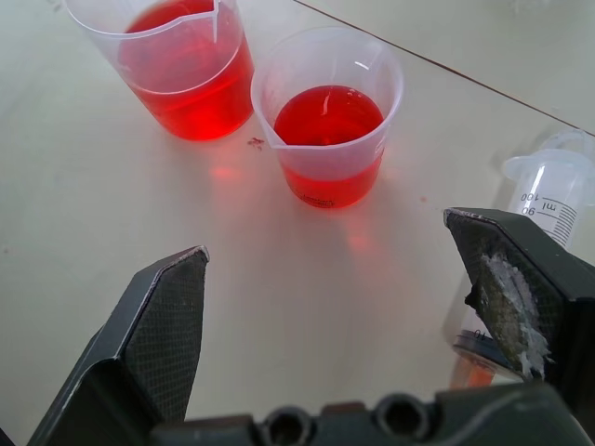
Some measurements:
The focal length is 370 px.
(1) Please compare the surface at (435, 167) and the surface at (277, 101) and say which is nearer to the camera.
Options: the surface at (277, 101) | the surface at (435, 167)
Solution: the surface at (277, 101)
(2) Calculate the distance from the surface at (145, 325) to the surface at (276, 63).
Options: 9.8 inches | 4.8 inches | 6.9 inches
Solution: 6.9 inches
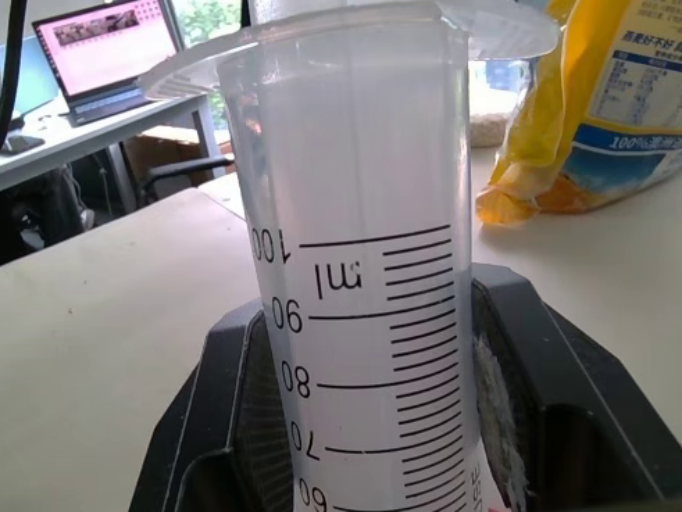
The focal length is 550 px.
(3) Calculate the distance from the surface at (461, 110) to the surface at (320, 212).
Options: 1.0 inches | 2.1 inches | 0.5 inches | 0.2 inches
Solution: 1.0 inches
